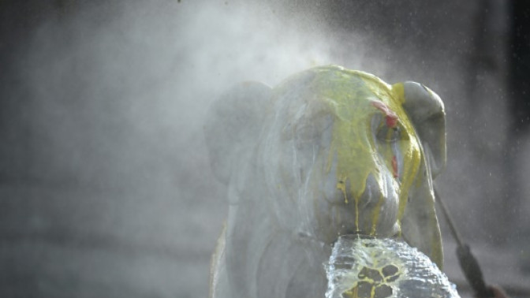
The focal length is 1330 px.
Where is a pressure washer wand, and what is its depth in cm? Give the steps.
Position in the image: (466, 258)
Endpoints: (434, 190), (484, 297)
Size in pixels = sqrt((484 - 434)^2 + (297 - 190)^2) = 118 px
Real size ≈ 37.2 cm
Depth = focal length * real size / size in pixels = 1330 * 37.2 / 118 = 419.3 cm
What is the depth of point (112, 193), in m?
4.240
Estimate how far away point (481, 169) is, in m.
4.822
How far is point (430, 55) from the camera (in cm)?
474.3
